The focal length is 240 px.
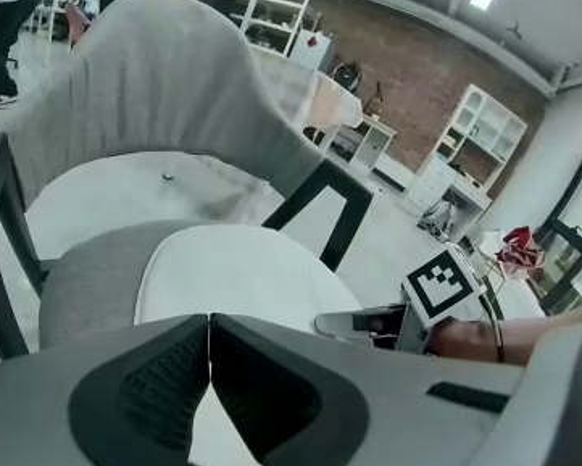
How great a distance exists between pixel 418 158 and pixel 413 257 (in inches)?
88.30

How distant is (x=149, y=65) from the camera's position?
0.905 ft

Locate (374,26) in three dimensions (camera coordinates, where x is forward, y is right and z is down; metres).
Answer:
(3.228, 1.587, -3.147)

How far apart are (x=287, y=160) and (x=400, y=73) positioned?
13.577ft

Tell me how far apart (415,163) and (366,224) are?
2.300 metres

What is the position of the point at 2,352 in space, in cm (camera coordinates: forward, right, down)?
(9.6, -20.5, 10.8)

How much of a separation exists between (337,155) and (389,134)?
852 millimetres

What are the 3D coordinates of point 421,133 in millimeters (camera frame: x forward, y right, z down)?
(3682, 2116, -1460)

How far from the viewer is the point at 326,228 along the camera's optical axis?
6.158ft

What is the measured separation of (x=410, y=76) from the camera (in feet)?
11.158

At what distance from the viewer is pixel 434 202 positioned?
349.8 cm

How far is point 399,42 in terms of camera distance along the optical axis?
3234 mm

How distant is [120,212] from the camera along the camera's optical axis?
88.0 cm

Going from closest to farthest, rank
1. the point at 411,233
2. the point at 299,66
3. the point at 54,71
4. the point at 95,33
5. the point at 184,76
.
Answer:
1. the point at 54,71
2. the point at 95,33
3. the point at 184,76
4. the point at 299,66
5. the point at 411,233

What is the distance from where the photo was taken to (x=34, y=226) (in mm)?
578

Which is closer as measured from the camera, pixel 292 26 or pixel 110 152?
pixel 110 152

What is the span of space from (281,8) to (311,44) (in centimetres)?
100.3

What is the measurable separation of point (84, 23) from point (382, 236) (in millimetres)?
4419

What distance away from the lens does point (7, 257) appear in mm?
454

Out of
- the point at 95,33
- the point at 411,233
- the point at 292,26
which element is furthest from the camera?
the point at 292,26

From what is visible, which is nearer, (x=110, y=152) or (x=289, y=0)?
(x=110, y=152)

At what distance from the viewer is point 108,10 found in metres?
0.183

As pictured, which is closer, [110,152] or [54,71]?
[54,71]
